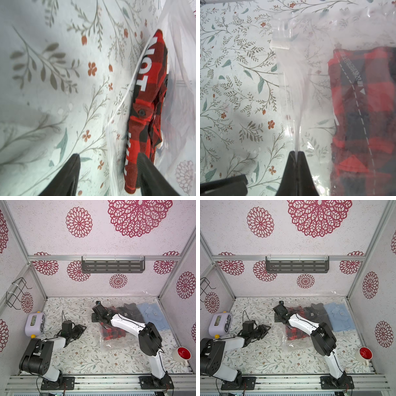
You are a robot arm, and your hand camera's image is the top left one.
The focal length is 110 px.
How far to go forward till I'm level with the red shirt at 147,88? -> 11.8 cm.
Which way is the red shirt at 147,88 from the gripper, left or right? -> Right.
